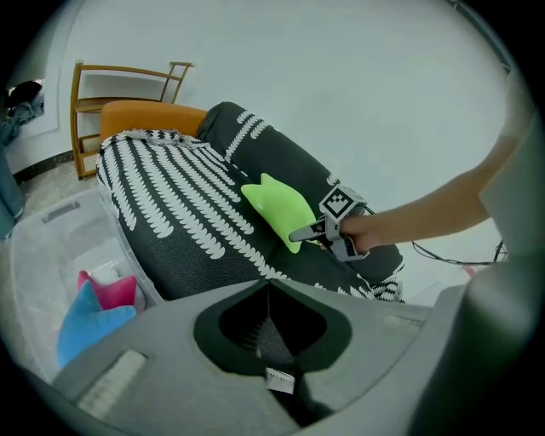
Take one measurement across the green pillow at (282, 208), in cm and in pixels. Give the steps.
Real size ~ 15.8 cm
Opposite edges: (267, 222), (300, 193)
Size in pixels = sqrt((300 - 267)**2 + (222 - 193)**2) = 44 px
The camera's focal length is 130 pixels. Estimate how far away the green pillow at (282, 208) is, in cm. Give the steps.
Distance from the camera = focal length * real size / size in pixels = 130 * 15.8 / 44 = 46.7 cm
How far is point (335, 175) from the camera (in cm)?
63.4
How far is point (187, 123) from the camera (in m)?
0.546
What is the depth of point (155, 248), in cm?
24.3
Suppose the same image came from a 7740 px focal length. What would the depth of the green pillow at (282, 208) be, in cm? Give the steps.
Distance from the camera = focal length * real size / size in pixels = 7740 * 15.8 / 44 = 2779.4 cm
